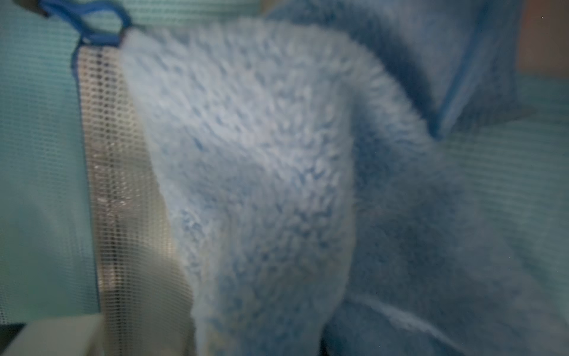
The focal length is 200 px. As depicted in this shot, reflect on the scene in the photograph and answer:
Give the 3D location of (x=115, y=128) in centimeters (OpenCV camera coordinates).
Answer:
(-8.7, -2.5, 10.3)

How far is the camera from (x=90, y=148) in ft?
0.358

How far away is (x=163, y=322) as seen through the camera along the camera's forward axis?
0.132 m

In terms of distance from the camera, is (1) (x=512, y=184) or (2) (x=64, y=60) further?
(2) (x=64, y=60)

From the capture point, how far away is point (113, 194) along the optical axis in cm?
11.4

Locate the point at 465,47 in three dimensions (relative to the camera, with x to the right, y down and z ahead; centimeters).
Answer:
(5.7, -3.9, 6.2)

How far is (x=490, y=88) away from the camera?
0.066 m

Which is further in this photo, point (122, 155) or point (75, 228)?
point (75, 228)

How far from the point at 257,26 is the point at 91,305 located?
0.198m

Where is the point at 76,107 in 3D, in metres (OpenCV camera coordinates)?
(-0.109, -0.036, 0.104)

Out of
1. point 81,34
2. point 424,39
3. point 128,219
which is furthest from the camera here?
point 128,219

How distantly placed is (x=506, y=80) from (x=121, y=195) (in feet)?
0.574

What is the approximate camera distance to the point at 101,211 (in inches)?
4.67

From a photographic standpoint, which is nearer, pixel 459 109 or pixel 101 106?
pixel 459 109

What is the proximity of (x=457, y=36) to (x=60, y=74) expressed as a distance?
6.76 inches

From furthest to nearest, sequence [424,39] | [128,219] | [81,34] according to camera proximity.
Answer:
[128,219]
[81,34]
[424,39]

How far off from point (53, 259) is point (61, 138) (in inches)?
3.40

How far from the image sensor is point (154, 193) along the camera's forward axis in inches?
4.24

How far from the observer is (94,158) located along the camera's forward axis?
4.33 inches

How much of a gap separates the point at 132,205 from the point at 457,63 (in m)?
0.157

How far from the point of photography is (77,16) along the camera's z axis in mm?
90

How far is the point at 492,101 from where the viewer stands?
0.221ft

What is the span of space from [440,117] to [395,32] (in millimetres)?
30
